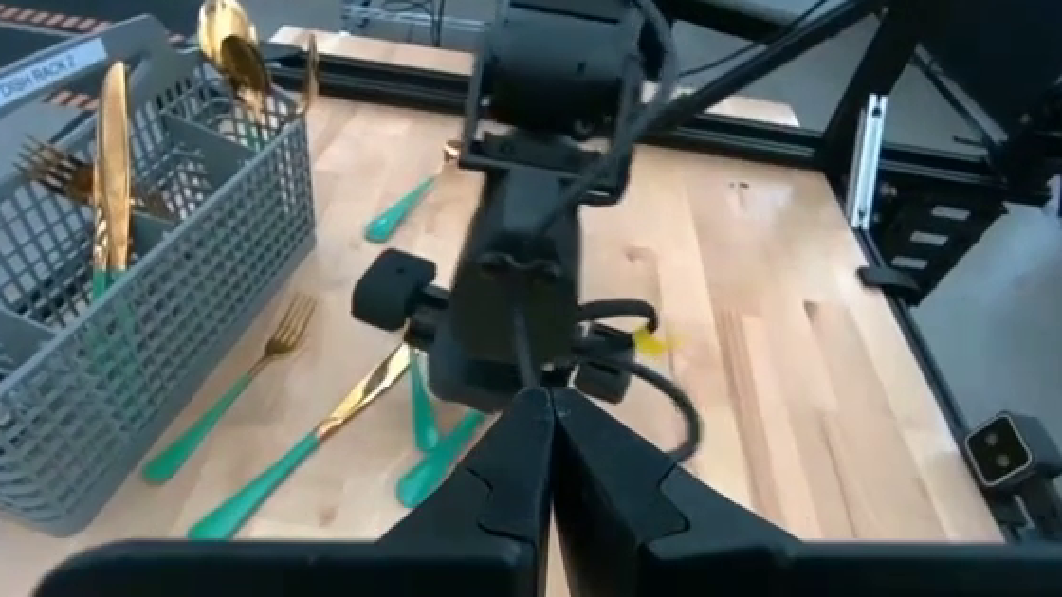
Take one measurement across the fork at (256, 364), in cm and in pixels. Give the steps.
True size: about 18.1 cm
Opposite edges: (154, 482), (314, 299)
Apparent size = sqrt((314 - 154)^2 + (482 - 299)^2) = 243 px
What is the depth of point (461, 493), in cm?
6.6
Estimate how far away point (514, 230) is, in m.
0.25
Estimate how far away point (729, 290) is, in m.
0.59
